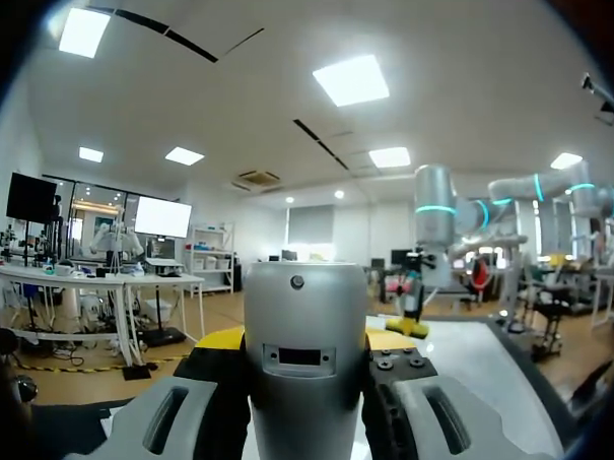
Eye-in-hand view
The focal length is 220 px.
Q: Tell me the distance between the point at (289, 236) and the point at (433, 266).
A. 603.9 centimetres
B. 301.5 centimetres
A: A.
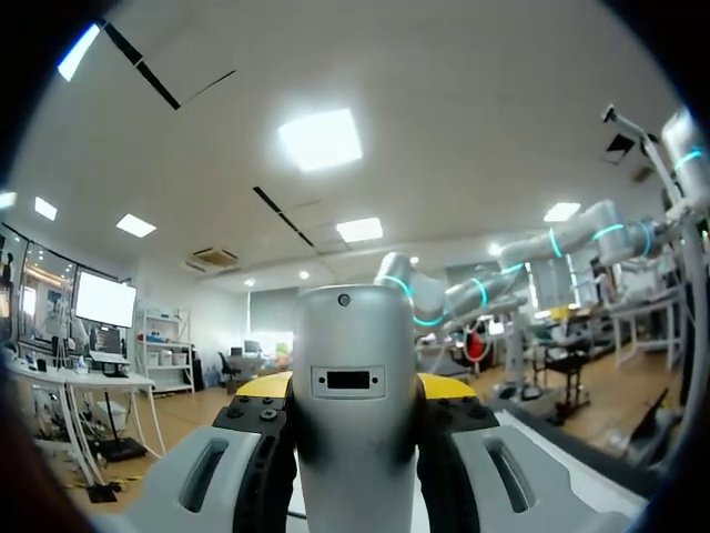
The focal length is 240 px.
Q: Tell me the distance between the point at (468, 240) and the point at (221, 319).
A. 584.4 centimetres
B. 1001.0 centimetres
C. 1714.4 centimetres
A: A.
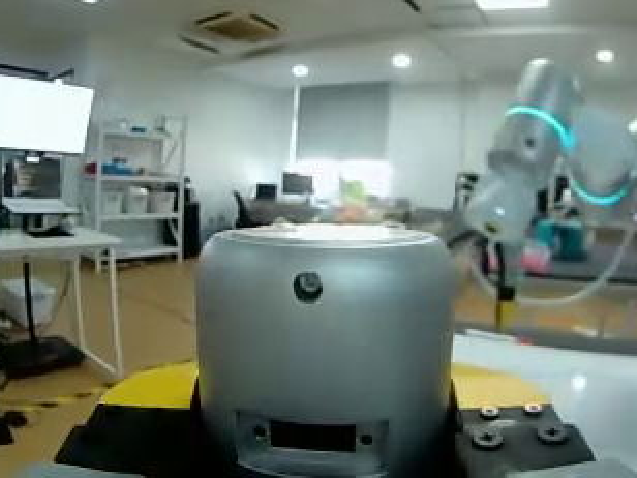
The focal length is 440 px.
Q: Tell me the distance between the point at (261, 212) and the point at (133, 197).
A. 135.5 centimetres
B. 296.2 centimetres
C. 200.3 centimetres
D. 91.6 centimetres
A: C.
